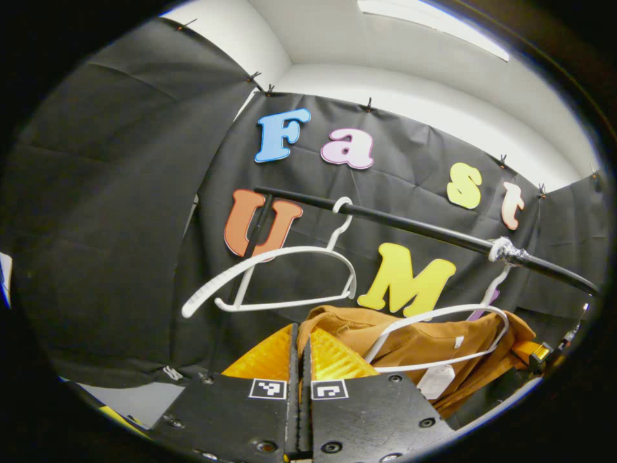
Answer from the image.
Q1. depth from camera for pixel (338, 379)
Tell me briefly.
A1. Roughly 0.067 meters.

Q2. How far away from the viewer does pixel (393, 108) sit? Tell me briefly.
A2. Around 0.846 meters.

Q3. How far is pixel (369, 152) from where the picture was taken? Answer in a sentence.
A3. It's 0.815 meters away.

